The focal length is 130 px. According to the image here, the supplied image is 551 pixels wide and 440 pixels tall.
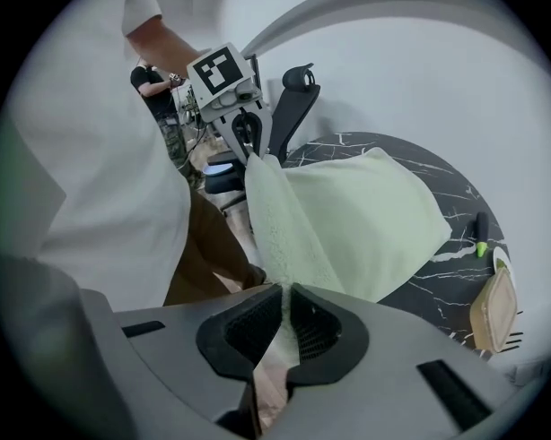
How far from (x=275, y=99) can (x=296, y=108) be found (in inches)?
39.64

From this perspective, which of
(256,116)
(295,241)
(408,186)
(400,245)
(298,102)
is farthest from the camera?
(298,102)

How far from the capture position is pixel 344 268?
0.169 meters

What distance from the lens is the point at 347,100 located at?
63.1cm

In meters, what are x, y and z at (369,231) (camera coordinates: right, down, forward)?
(0.154, 0.019, 0.192)

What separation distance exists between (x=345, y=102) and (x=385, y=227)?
3.134 ft

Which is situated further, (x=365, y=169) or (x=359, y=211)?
(x=365, y=169)

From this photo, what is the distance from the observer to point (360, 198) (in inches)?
9.30

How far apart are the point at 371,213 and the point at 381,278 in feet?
0.382

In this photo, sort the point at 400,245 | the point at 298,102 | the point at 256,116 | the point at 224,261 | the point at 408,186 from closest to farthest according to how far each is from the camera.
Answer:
the point at 400,245 → the point at 256,116 → the point at 408,186 → the point at 224,261 → the point at 298,102

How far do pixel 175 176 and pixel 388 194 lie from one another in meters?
0.424

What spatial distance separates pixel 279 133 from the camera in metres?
0.778

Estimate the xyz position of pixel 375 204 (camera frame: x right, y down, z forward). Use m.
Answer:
(0.193, -0.030, 0.221)

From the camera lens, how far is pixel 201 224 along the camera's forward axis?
30.5cm

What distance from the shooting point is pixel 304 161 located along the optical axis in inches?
13.66

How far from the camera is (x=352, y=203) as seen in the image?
231 mm

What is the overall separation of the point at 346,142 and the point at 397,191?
0.261 metres

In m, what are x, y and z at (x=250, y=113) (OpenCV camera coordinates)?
(-0.045, -0.183, 0.196)

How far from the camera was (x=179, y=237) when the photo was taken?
0.628 feet

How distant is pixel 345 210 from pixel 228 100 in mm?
267

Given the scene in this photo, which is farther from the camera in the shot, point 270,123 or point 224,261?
point 224,261

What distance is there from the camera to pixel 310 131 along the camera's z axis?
41.50 inches
